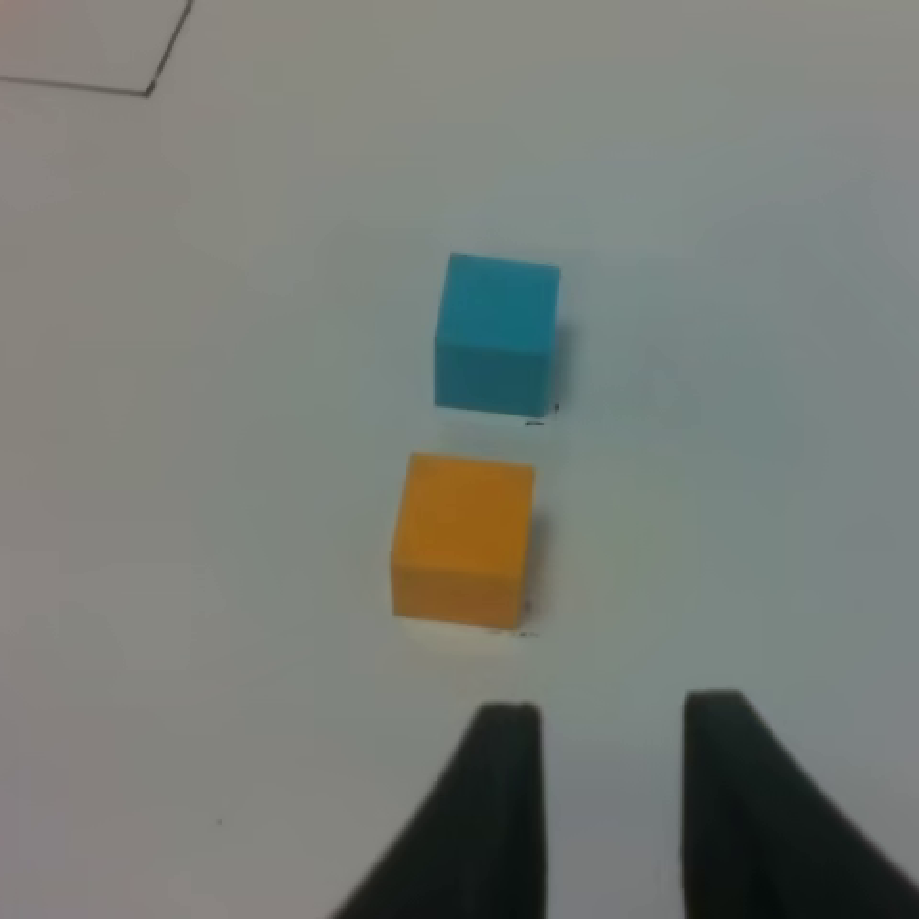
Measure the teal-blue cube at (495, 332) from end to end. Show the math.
Actual span: about 5.4 cm
Edge pixels: (486, 411), (505, 261)
Apparent span = sqrt((505 - 486)^2 + (411 - 261)^2) = 151 px
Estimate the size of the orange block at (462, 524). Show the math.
Actual span: about 5.2 cm
Edge pixels: (451, 622), (470, 460)
Apparent span = sqrt((470 - 451)^2 + (622 - 460)^2) = 163 px
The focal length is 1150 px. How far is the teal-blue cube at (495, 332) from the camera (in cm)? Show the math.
Distance from the camera = focal length * actual span / apparent span = 1150 * 5.4 / 151 = 41.1 cm
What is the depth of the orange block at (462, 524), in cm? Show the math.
Distance from the camera = focal length * actual span / apparent span = 1150 * 5.2 / 163 = 36.7 cm
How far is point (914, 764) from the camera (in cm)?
35.7
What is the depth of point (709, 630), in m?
0.379
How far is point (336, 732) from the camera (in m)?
0.352
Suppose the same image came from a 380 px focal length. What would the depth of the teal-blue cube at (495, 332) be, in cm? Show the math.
Distance from the camera = focal length * actual span / apparent span = 380 * 5.4 / 151 = 13.6 cm
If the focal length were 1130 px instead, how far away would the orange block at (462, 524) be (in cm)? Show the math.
Distance from the camera = focal length * actual span / apparent span = 1130 * 5.2 / 163 = 36.0 cm
